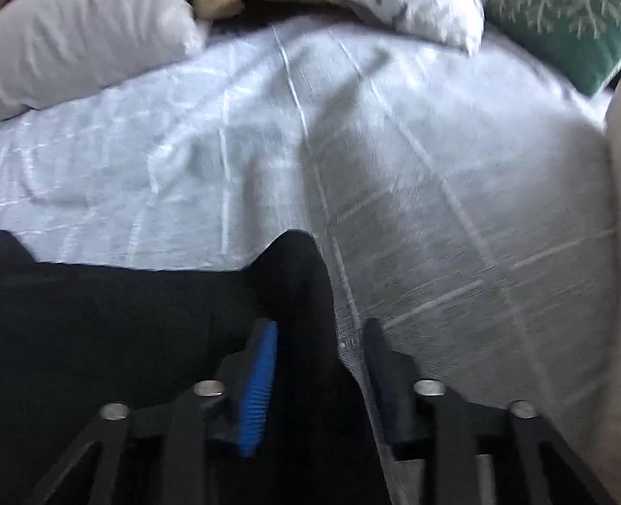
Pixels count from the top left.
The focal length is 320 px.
[request] need distance the point at <392, 404> to the point at <203, 54>
(Unit: centimeters) A rough figure will do. Digits only.
[reply] 41
[request] Looking at this photo, is the point at <234, 130> or the point at <190, 350> farther from where the picture was taken?
[reply] point at <234, 130>
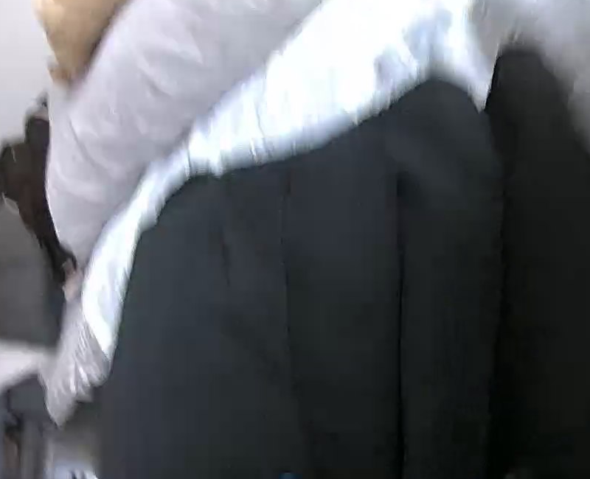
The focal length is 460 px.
[request] need distance the point at <175, 174> to the point at <158, 25>
(Unit: centimeters) A rough figure will do. Digits only.
[reply] 22
[request] Looking at this photo, is the point at <267, 88> or the point at <352, 110> farther from where the picture was taken?
[reply] point at <267, 88>
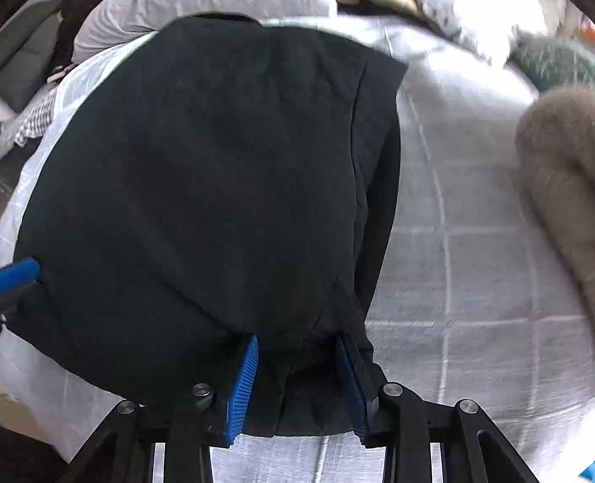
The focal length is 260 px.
[request] need distance the point at <265, 355> to the point at <483, 134>
(Unit: centimeters) A rough figure will do. Digits only.
[reply] 25
[request] Looking at this photo, is the point at <483, 134> or the point at <264, 426> farther from where the picture was taken?
[reply] point at <483, 134>
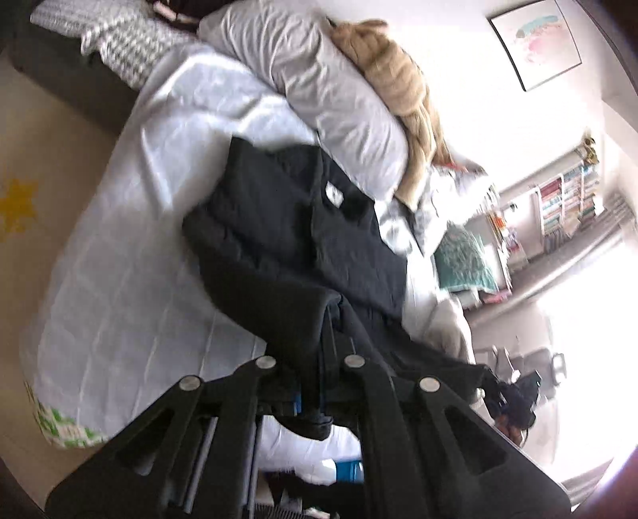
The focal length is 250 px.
[request] need distance the point at <152, 193> to the point at <408, 307>
(Unit: centimeters) A rough figure will do. Digits only.
[reply] 71
[request] Looking at this photo, is the point at <318, 94> or the point at <408, 307> farther from where the picture was taken?
[reply] point at <408, 307>
